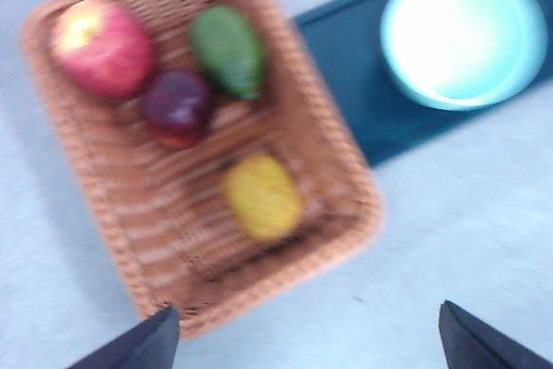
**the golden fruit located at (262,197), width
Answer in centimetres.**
5.5 cm

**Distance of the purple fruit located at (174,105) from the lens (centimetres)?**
33.6 cm

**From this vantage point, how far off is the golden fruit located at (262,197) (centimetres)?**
33.5 cm

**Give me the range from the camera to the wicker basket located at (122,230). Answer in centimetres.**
32.9 cm

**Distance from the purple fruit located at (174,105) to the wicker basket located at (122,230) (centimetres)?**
10.3 cm

